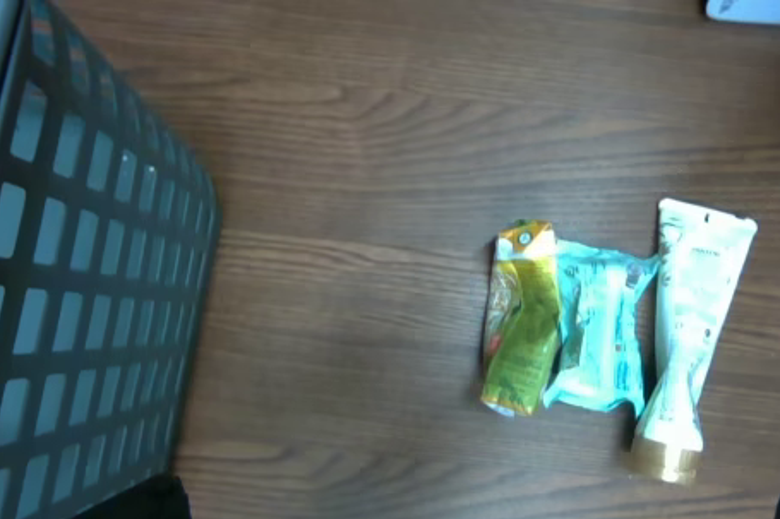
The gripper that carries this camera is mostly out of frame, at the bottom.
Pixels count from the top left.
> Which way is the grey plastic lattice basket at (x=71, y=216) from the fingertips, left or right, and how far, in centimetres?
Left: 16.7 centimetres
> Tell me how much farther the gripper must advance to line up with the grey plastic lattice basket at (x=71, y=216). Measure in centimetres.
15.2 centimetres
